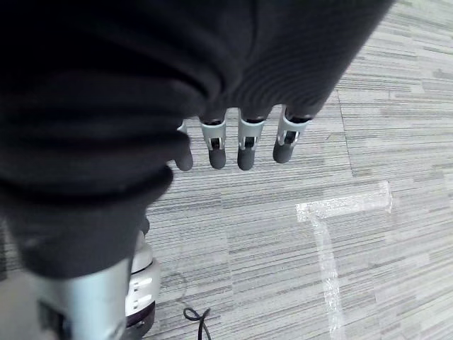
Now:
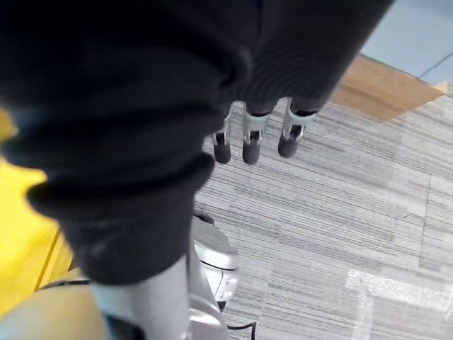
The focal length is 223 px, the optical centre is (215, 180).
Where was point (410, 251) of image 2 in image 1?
[342, 166]
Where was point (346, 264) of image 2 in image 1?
[292, 201]
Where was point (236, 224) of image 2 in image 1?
[173, 210]
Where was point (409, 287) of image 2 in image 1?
[351, 198]
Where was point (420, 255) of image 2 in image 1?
[351, 166]
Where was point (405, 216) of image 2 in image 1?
[328, 137]
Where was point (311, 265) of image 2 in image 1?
[261, 217]
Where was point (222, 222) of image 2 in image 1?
[156, 214]
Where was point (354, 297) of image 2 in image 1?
[308, 227]
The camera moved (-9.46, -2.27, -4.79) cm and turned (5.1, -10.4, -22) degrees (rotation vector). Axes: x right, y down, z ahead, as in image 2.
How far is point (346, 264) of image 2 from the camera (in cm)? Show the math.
In image 1: (292, 201)
Lens distortion: small
With the camera's turn undone = (292, 201) rotated by (-5.1, 10.4, 22) degrees = (322, 262)
Parallax in x = 322 - 346 = -24 px
Pixels from centre = 322 - 215 = 107 px
Depth = (focal length · move right - pixels from centre · move ahead) / parallax = (223 · (-9.46) - 107 · (-4.79)) / (-24) = (-2109.58 - (-512.53)) / (-24) = -1597.05 / (-24) = 66.5 cm
